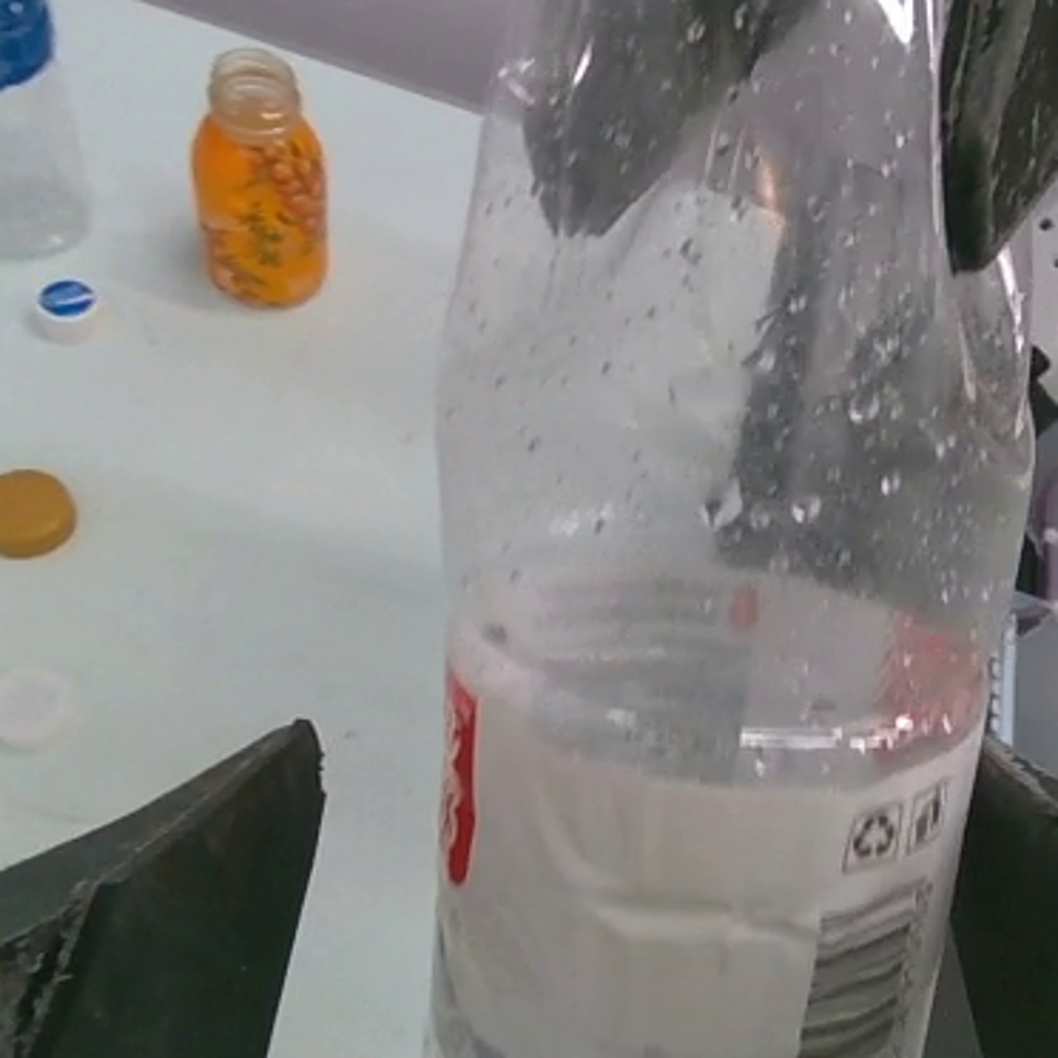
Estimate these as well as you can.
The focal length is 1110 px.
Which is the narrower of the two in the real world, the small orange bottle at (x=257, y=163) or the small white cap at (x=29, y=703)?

small white cap

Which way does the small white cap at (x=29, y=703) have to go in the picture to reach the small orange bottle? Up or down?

up

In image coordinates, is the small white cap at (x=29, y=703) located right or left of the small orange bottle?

left

